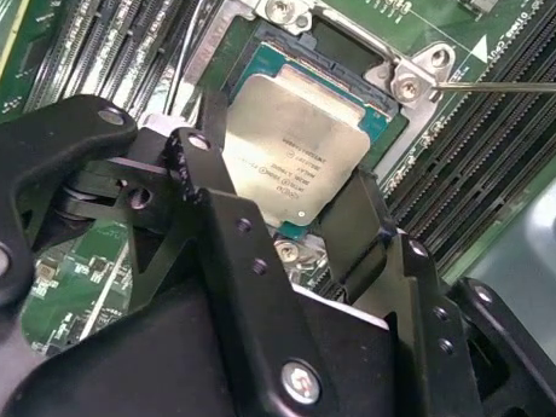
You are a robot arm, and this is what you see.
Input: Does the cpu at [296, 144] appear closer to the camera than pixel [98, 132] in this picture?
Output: no
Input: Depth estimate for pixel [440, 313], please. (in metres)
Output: about 0.099 metres
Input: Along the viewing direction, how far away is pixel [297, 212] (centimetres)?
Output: about 15.4 centimetres
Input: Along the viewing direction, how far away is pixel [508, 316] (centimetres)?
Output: about 11.4 centimetres
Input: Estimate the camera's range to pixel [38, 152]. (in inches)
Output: about 3.1 inches
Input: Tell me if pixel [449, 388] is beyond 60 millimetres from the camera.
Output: yes
